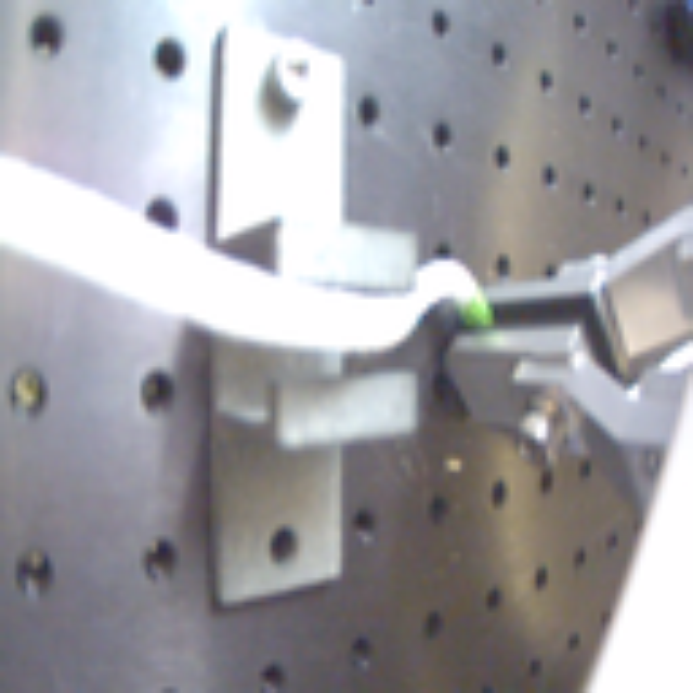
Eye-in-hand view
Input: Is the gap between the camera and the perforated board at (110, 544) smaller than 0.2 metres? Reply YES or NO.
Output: YES
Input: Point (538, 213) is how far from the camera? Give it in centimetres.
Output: 17 centimetres
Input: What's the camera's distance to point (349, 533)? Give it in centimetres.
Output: 13 centimetres
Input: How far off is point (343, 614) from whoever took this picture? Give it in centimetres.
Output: 13 centimetres
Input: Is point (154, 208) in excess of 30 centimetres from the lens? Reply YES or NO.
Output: NO
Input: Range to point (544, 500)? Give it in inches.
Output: 7 inches
